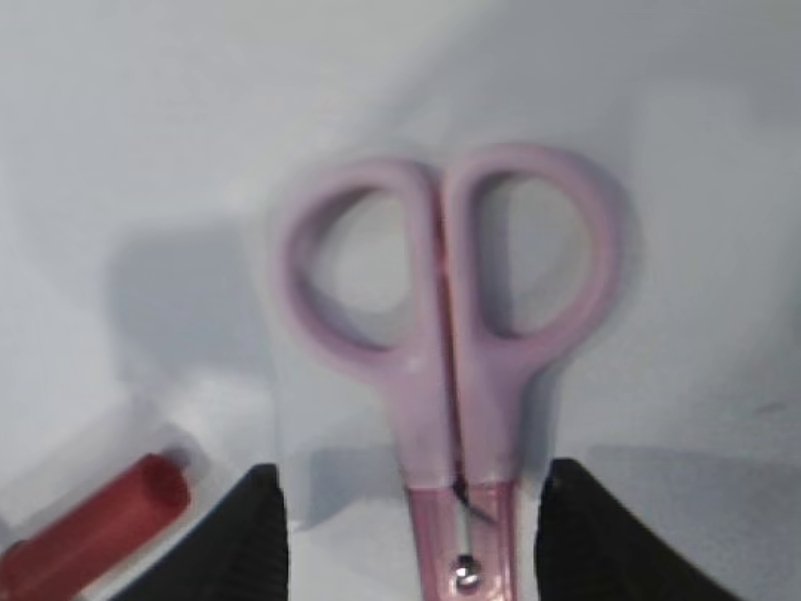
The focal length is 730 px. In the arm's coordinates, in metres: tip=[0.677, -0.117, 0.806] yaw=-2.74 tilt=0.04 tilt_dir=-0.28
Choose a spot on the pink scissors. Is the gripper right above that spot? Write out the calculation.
Pink scissors: pixel (451, 387)
Spot straight below the gripper: (409, 474)
Error right in the image ≈ 0.006 m
Error up in the image ≈ 0.015 m
Image right, in the arm's axes = (cos(yaw), sin(yaw)) = (cos(-2.74), sin(-2.74)) = (-0.920, -0.391)
Image up, in the arm's axes = (-sin(yaw), cos(yaw)) = (0.391, -0.920)
Move = error right × image right + error up × image up = 0.006 × (-0.920, -0.391) + 0.015 × (0.391, -0.920) = (0.000, -0.016) m
Target = tip + move = (0.677, -0.117) + (0.000, -0.016) = (0.677, -0.133) m
Length of the move = √(0.000² + (-0.016)²) = 0.016 m
Lined up (within 0.02 m)? 0.016 < 0.02, so yes
